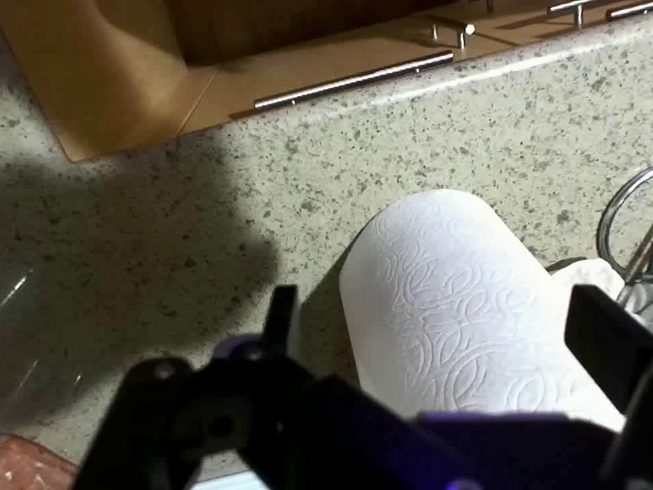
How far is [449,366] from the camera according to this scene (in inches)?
11.19

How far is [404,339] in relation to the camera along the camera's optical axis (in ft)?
1.077

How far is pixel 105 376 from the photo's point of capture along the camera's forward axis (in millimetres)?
536

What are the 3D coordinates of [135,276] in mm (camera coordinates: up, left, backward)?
(-30, 184, -484)

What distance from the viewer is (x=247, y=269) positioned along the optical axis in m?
0.490

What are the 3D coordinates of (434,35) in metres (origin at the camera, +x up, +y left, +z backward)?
(0.183, -0.094, -0.433)

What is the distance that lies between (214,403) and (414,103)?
369mm

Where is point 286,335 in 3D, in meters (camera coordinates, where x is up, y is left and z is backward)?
(-0.023, 0.010, -0.126)

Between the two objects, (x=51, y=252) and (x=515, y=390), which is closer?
(x=515, y=390)

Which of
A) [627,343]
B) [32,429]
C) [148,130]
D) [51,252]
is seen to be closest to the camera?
[627,343]

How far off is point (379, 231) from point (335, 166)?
7.1 cm

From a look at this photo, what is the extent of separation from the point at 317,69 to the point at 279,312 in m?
0.346

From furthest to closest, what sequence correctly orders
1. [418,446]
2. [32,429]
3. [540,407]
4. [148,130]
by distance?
[32,429] → [148,130] → [540,407] → [418,446]

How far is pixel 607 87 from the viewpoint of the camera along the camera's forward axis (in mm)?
437

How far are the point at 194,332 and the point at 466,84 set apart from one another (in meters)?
0.356

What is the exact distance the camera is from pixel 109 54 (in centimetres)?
40.2

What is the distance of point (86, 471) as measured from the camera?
0.081 meters

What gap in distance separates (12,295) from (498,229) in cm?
45.2

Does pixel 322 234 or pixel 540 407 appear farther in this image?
pixel 322 234

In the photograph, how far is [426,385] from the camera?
28.7 cm

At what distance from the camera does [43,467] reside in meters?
0.568

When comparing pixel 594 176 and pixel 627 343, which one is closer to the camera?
pixel 627 343

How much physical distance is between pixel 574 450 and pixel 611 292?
486mm
